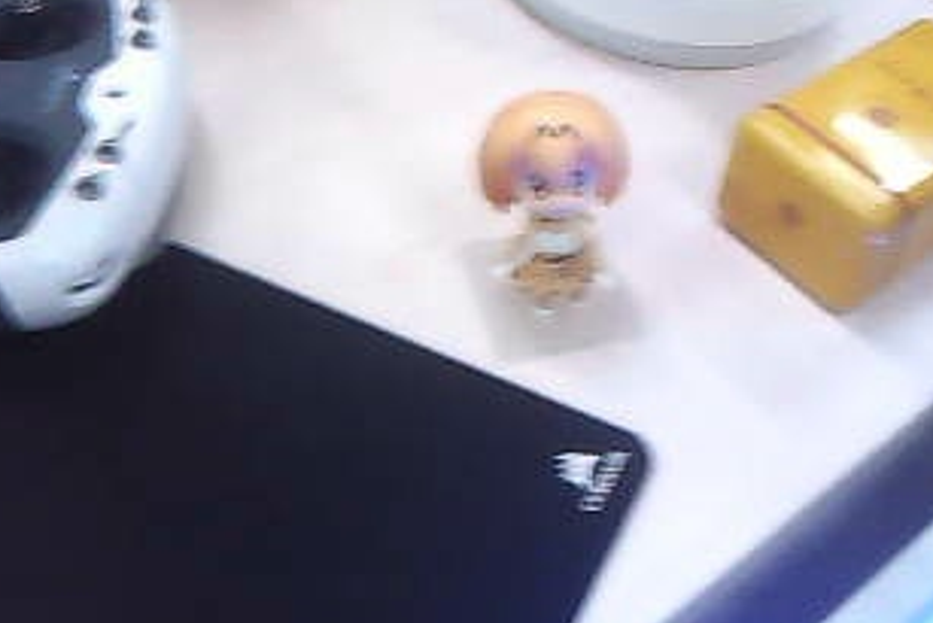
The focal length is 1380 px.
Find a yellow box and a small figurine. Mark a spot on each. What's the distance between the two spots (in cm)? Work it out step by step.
Yellow box: at (864, 168), depth: about 56.2 cm
Small figurine: at (554, 144), depth: about 49.1 cm
Offset in the image plane: about 12.1 cm
Depth offset = 56.2 - 49.1 = 7.1 cm
Total distance = sqrt(offset in the image plane^2 + depth offset^2) = sqrt(12.1^2 + 7.1^2) = 14.0 cm
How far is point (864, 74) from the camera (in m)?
0.61
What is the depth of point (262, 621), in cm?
44.2
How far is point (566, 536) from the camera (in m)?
0.48
